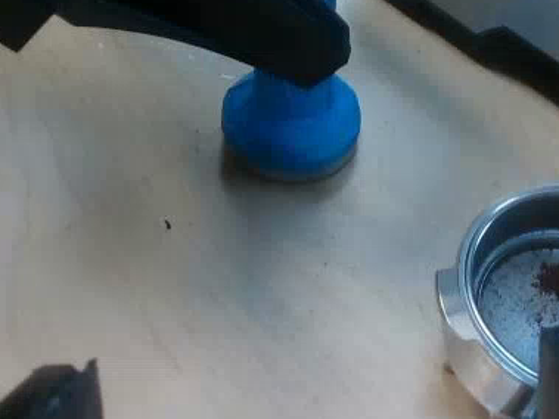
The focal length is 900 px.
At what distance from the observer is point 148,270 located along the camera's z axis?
29.6 cm

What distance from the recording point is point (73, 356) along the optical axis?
0.906 feet

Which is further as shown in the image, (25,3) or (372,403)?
(372,403)

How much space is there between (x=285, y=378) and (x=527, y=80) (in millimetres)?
165

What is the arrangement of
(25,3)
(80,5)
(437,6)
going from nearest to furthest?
1. (25,3)
2. (80,5)
3. (437,6)

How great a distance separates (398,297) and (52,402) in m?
0.20

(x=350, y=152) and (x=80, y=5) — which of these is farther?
(x=350, y=152)

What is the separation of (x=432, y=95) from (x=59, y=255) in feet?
0.51

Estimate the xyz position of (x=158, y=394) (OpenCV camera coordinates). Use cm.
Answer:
(-3.6, 5.5, 26.9)

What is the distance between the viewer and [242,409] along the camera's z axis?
26.6 centimetres

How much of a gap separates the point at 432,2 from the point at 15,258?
186 mm

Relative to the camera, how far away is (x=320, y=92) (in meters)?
0.30

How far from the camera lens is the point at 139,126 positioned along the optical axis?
1.104 feet

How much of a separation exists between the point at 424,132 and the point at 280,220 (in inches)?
2.73

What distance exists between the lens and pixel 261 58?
25.4 cm

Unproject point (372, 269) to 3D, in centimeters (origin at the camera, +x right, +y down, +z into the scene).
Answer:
(3.1, 2.0, 29.9)

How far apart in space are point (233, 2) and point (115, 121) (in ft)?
0.37

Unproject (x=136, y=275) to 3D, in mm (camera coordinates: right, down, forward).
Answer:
(-46, 21, 295)

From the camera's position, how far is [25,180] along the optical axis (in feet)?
1.04

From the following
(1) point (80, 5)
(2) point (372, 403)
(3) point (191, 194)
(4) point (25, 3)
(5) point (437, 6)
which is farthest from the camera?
(5) point (437, 6)

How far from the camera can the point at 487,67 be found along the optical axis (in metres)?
0.36

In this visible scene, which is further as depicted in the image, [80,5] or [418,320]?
[418,320]

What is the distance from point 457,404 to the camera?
0.882 feet
